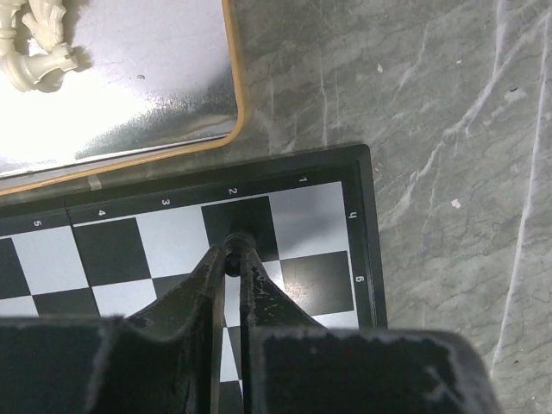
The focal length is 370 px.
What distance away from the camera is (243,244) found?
0.559 feet

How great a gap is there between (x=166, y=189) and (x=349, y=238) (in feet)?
0.29

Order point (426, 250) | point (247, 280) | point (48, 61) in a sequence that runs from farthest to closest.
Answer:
point (426, 250) → point (48, 61) → point (247, 280)

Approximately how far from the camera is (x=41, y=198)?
0.18 m

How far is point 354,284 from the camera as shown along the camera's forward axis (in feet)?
0.59

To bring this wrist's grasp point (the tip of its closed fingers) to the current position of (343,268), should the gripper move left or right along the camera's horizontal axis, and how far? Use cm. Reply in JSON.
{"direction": "right", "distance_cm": 4.8}

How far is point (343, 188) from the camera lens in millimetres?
168

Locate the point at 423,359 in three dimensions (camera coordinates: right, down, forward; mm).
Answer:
(13, 13, 33)

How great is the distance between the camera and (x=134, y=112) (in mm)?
173

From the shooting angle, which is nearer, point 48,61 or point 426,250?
point 48,61

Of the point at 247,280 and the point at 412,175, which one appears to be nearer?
the point at 247,280

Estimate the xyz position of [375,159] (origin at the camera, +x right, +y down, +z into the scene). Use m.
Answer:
(0.047, -0.023, 0.181)

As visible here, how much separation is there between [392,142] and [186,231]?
0.10m

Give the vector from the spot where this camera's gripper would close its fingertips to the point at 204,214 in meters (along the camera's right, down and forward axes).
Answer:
(-0.017, -0.015, 0.022)

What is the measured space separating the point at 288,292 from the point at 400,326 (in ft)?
0.23

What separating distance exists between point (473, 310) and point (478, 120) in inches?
3.85

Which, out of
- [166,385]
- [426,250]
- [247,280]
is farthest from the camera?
[426,250]

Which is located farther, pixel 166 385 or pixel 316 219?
pixel 316 219

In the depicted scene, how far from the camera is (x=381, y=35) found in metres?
0.17

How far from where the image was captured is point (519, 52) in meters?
0.17

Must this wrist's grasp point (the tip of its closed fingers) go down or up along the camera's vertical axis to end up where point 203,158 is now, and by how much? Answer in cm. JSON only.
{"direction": "up", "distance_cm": 4.2}

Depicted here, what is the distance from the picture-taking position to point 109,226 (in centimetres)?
17.2

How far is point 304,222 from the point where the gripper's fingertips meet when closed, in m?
0.04

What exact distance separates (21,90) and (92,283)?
0.10m

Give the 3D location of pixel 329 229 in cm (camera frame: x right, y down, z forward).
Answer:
(2.4, 1.1, 17.3)

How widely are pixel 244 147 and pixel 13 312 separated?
148mm

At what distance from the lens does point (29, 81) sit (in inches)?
6.21
